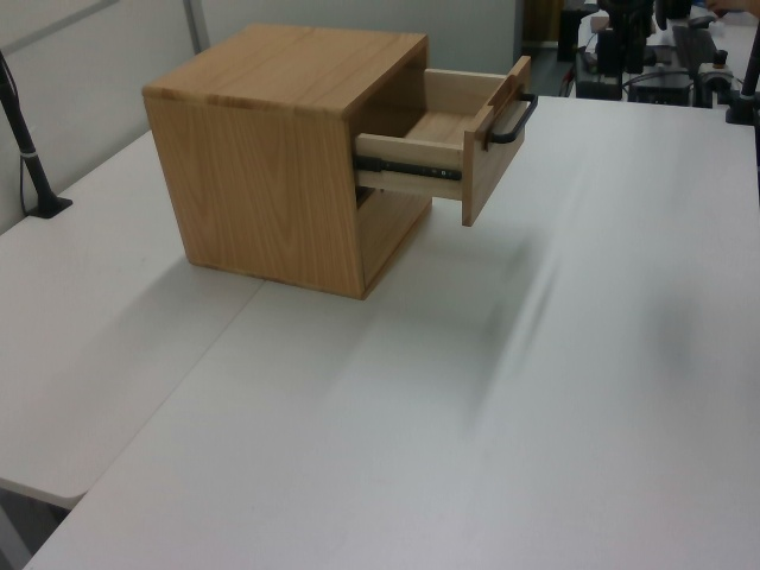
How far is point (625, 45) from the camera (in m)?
0.972
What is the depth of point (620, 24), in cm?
94.5
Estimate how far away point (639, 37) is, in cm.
101.0
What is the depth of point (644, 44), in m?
1.025
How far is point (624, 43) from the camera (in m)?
0.967
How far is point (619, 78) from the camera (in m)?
0.978
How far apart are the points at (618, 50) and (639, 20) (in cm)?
7.5
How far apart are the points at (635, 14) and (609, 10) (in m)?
0.052
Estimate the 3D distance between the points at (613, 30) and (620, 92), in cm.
9.2
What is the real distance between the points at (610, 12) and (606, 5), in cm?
1.1
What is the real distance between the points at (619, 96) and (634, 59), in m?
0.095
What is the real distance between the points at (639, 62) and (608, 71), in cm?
12.2
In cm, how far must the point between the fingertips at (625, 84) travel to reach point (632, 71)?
4.3
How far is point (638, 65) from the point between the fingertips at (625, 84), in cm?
4.5
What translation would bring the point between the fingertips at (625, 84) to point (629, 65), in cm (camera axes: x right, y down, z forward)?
1.5, -3.4, 2.5
